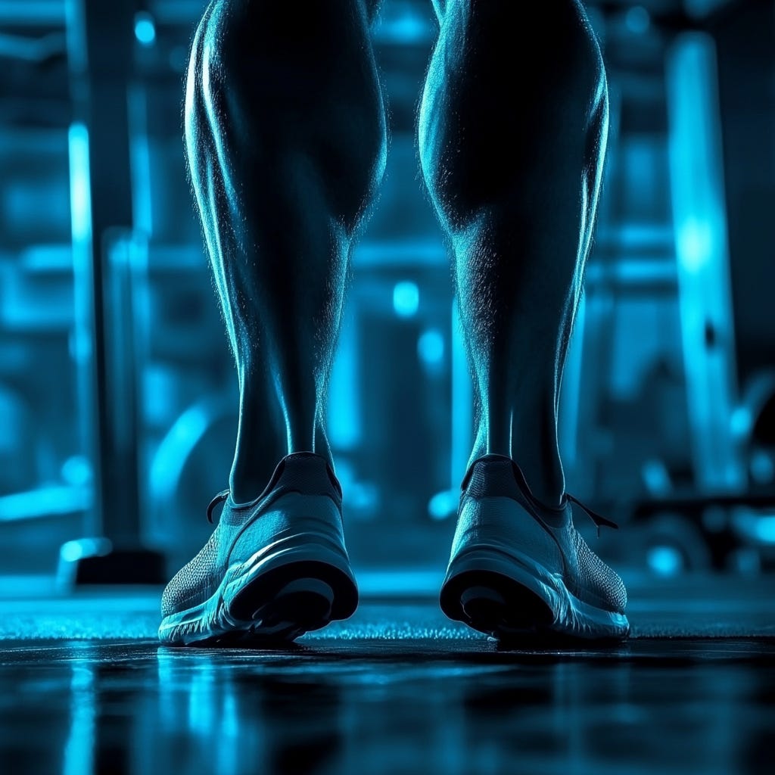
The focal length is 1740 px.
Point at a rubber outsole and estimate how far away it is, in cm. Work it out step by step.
Position in the image: (266, 606)
Opposite edges: (159, 634), (354, 584)
Size in pixels = √((354 - 159)² + (634 - 584)²) = 201 px
Physical size ≈ 12.4 cm
Depth = focal length × physical size / size in pixels = 1740 × 12.4 / 201 = 107.3 cm
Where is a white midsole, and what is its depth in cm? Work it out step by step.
Position in the image: (243, 577)
Opposite edges: (160, 638), (329, 540)
Size in pixels = √((329 - 160)² + (638 - 540)²) = 195 px
Physical size ≈ 12.1 cm
Depth = focal length × physical size / size in pixels = 1740 × 12.1 / 195 = 108.0 cm
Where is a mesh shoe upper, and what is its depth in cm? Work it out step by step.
Position in the image: (260, 527)
Opposite edges: (161, 603), (331, 471)
Size in pixels = √((331 - 161)² + (603 - 471)²) = 215 px
Physical size ≈ 14.0 cm
Depth = focal length × physical size / size in pixels = 1740 × 14.0 / 215 = 113.3 cm
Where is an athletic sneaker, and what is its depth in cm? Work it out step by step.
Position in the image: (267, 563)
Opposite edges: (165, 642), (340, 493)
Size in pixels = √((340 - 165)² + (642 - 493)²) = 230 px
Physical size ≈ 14.4 cm
Depth = focal length × physical size / size in pixels = 1740 × 14.4 / 230 = 108.9 cm
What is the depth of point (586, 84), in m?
1.202
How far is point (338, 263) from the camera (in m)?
1.222
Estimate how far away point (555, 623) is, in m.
1.066
